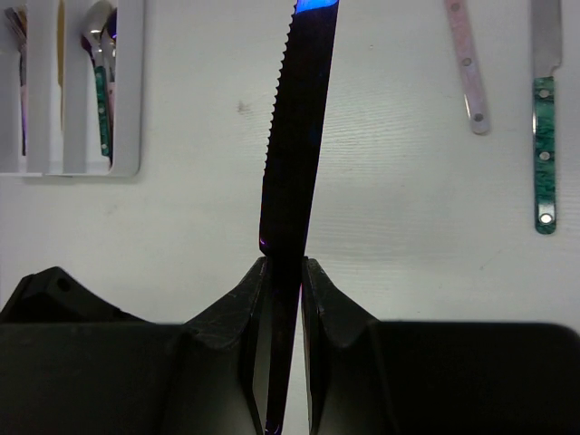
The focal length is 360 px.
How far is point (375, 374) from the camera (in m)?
0.035
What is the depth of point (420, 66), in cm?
30.0
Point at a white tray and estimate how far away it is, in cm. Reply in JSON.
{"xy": [67, 149], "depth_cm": 46.4}
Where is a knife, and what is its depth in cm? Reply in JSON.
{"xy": [291, 169], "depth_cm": 13.2}
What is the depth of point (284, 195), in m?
0.134
